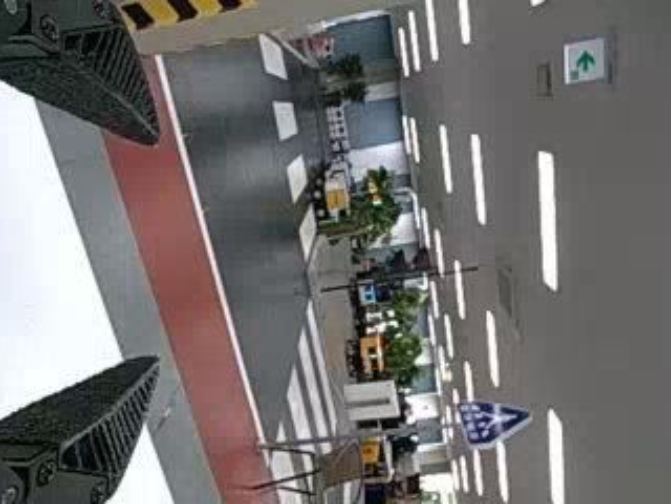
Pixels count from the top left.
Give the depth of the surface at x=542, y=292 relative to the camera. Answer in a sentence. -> The surface at x=542, y=292 lies at roughly 455 centimetres from the camera.
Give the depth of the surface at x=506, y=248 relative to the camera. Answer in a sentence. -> The surface at x=506, y=248 lies at roughly 557 centimetres from the camera.
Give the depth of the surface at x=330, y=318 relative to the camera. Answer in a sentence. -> The surface at x=330, y=318 lies at roughly 787 centimetres from the camera.
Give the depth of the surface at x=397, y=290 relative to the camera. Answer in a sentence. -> The surface at x=397, y=290 lies at roughly 1021 centimetres from the camera.
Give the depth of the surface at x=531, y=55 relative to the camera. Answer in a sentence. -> The surface at x=531, y=55 lies at roughly 392 centimetres from the camera.
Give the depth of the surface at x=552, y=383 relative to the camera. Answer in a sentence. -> The surface at x=552, y=383 lies at roughly 460 centimetres from the camera.
